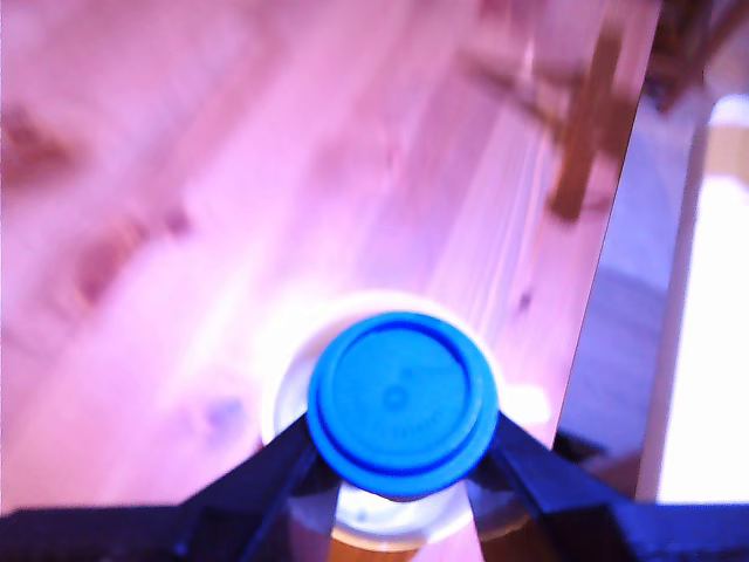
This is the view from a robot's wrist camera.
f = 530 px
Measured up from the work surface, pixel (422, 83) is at 0.0cm.
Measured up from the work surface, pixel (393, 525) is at 7.5cm.
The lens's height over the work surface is 25.3cm.
